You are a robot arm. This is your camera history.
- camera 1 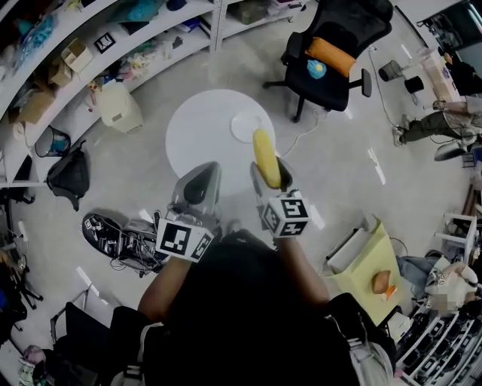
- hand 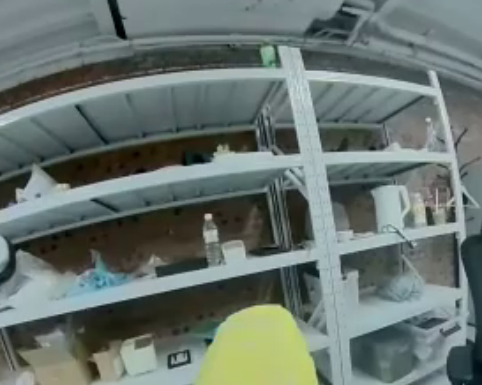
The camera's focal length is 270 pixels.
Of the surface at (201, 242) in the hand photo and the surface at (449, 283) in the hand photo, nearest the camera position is the surface at (201, 242) in the hand photo.
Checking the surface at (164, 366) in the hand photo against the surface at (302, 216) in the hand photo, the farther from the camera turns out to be the surface at (302, 216) in the hand photo.
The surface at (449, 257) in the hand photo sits 1.96m from the camera.
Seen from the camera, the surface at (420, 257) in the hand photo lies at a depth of 1.91m.
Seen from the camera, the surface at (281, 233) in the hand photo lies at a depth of 1.67m.
